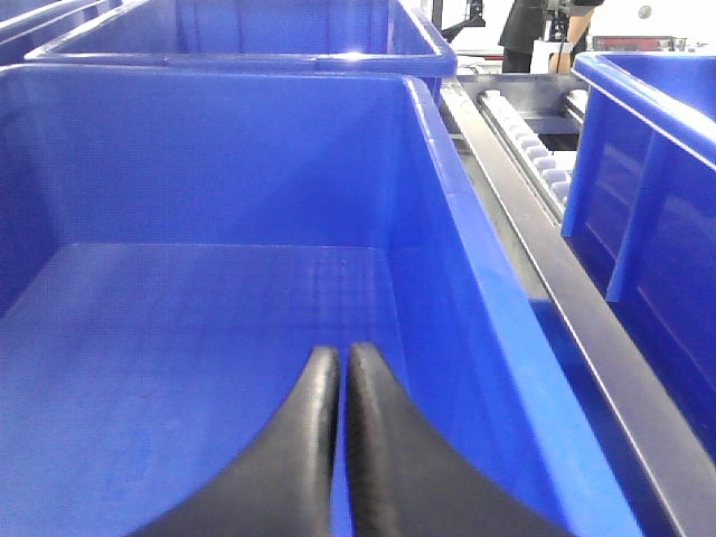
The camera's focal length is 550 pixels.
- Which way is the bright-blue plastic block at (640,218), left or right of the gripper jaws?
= right
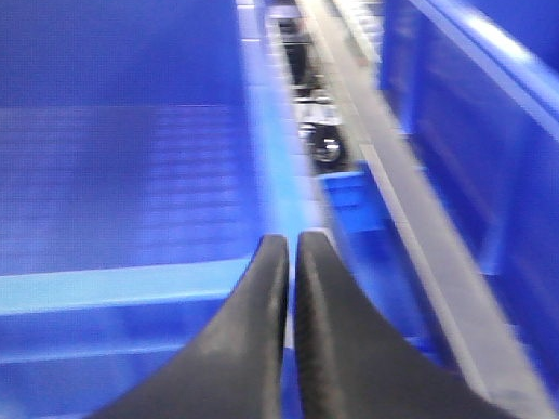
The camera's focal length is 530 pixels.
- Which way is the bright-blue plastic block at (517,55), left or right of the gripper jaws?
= right
